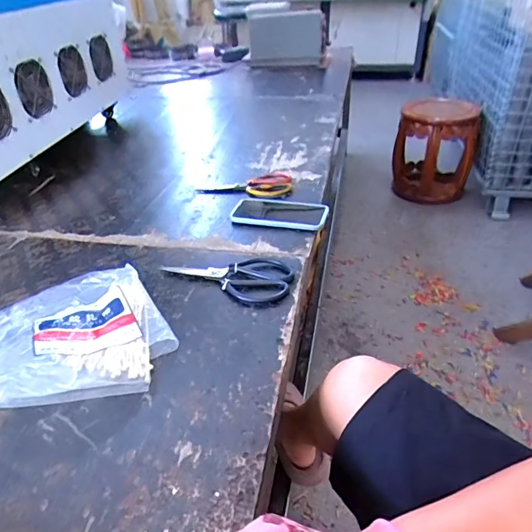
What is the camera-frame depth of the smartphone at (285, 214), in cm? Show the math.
Edge pixels: (232, 210), (326, 219)
True size across the line of sight: about 17.3 cm
Size in pixels = sqrt((326 - 232)^2 + (219 - 210)^2) = 94 px
Focal length: about 420 px
Distance = focal length * true size / size in pixels = 420 * 17.3 / 94 = 77.3 cm
